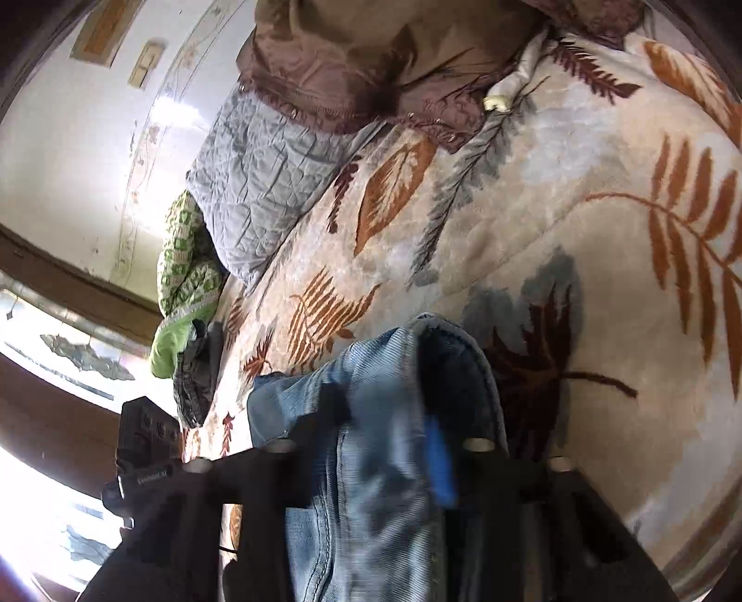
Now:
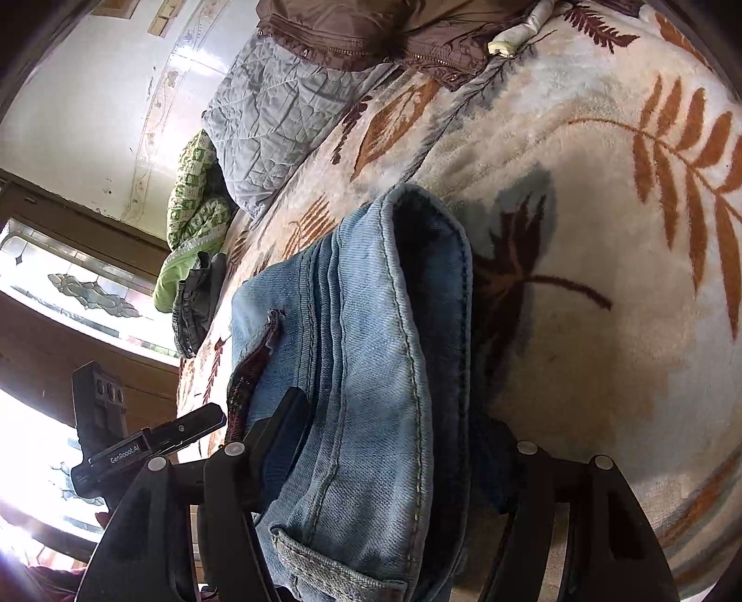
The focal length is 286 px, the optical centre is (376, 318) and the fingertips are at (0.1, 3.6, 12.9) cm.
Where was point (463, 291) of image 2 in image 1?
[492, 410]
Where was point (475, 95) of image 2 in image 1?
[478, 159]
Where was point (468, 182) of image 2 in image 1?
[490, 269]
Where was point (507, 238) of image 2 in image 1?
[538, 333]
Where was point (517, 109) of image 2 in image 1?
[528, 179]
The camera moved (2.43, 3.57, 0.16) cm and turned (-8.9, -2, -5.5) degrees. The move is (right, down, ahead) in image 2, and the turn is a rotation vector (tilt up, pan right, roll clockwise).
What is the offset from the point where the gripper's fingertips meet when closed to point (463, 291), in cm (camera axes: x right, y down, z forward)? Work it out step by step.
Match in image 1: (492, 410)
Lens distortion: too large to triangulate
Depth ≈ 11.0 cm
Right of the camera ≈ 3.5 cm
Down from the camera ≈ -1.1 cm
Offset = (right, down, depth) - fingertips = (3.5, -1.1, 11.0) - (0.1, 3.6, 12.9) = (3.4, -4.7, -1.9) cm
Is that point where the fingertips would close? no
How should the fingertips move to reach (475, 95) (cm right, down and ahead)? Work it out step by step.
Match in image 1: (478, 159)
Lens distortion: too large to triangulate
Depth ≈ 18.5 cm
Right of the camera ≈ 8.8 cm
Down from the camera ≈ -19.9 cm
Offset = (right, down, depth) - fingertips = (8.8, -19.9, 18.5) - (0.1, 3.6, 12.9) = (8.7, -23.5, 5.6) cm
Is that point where the fingertips would close? no
